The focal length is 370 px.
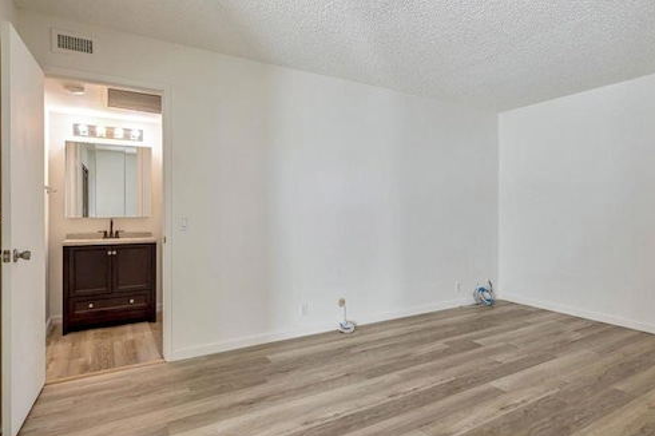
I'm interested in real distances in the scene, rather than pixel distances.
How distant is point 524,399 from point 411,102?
128 inches

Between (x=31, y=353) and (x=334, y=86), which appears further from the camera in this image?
(x=334, y=86)

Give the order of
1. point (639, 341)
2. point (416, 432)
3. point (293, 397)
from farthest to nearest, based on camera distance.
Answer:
point (639, 341) > point (293, 397) > point (416, 432)

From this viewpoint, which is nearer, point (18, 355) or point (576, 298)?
point (18, 355)

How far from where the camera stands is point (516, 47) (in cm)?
301

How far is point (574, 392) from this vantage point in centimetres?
246

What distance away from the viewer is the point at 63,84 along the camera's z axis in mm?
3576

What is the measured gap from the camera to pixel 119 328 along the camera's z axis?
13.6 ft

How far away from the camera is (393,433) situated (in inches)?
80.9

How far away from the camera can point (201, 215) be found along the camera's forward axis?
3231 mm

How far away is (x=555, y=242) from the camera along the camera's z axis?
175 inches

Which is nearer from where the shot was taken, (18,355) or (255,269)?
(18,355)

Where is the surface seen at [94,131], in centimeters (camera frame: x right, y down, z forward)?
(-283, -106, 464)

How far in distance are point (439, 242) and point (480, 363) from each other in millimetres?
1840

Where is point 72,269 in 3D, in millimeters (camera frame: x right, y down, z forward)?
(-2674, 538, 4062)

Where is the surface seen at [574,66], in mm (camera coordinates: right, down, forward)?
(2363, -1451, 3366)

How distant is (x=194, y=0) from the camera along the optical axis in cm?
247

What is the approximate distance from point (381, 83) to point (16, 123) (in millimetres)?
3124

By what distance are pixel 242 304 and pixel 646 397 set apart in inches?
122

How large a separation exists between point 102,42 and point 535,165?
4.81m

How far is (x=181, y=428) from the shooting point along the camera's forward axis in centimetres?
218

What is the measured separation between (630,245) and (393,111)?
291cm

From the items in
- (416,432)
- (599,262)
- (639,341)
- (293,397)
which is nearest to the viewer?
(416,432)
